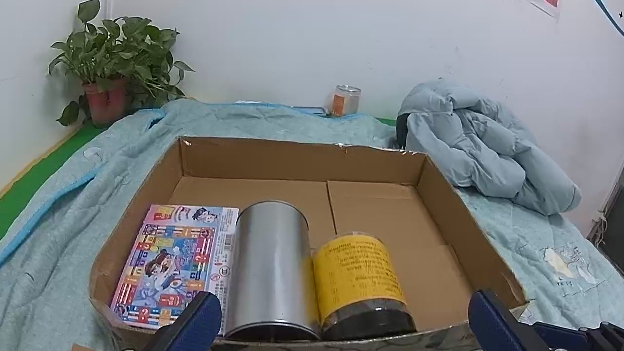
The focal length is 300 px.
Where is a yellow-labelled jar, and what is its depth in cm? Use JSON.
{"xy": [360, 281], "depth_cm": 26.1}
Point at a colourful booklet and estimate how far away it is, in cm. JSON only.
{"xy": [175, 256], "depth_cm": 29.8}
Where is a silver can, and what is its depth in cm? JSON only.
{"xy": [270, 271], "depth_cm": 25.7}
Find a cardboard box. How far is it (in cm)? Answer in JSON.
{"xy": [445, 203], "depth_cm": 46.8}
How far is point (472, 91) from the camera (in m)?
0.626
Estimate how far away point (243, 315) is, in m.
0.220
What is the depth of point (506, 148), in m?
0.610
